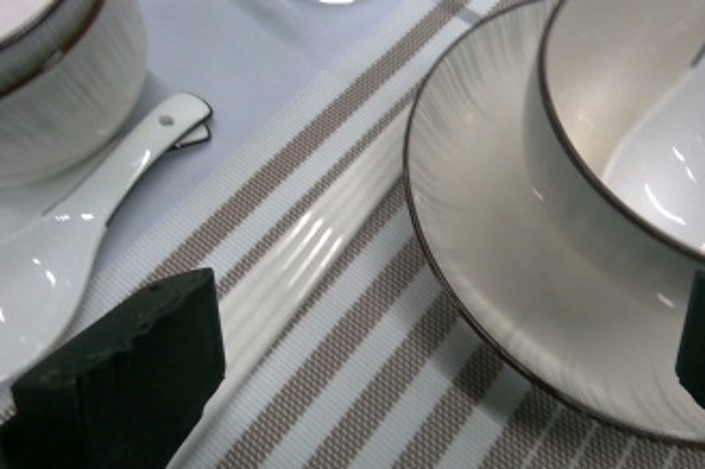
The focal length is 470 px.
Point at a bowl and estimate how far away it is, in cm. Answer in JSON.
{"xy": [48, 61], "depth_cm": 13.3}
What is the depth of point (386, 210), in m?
0.188
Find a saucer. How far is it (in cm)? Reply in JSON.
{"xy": [579, 315], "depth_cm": 16.8}
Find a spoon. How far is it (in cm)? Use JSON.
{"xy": [18, 283], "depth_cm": 16.0}
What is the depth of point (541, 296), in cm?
17.0
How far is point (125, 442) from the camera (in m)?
0.061
